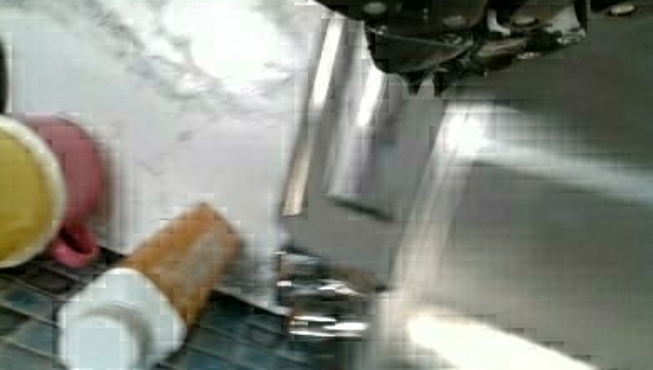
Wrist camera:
The camera's distance to pixel 101,328 comes out to 25.2 centimetres.
The estimated depth of pixel 191,31 from the camera is 42.4 centimetres.
Pixel 266,103 sits 43.5 centimetres from the camera.
Given pixel 201,345 and pixel 461,207, the farther one from the lens is pixel 201,345.
A straight line from pixel 147,73 to pixel 461,207 would be 30.5 centimetres long.
The camera is separated from pixel 147,73 by 43.1 centimetres.
Pixel 185,170 has a depth from the camera of 44.7 centimetres.
